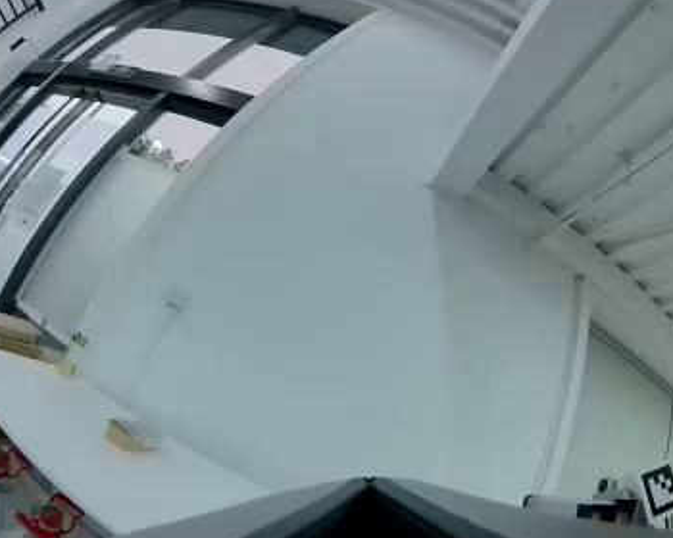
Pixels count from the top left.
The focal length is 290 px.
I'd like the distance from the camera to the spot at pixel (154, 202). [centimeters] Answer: Approximately 177.2 cm.
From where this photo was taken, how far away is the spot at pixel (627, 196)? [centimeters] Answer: Roughly 114.3 cm.
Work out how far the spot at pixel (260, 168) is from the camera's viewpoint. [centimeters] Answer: 149.6 cm, roughly.
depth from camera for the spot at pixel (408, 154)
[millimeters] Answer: It's about 1654 mm away.
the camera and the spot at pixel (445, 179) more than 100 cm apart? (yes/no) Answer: yes
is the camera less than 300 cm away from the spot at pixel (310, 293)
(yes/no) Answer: yes
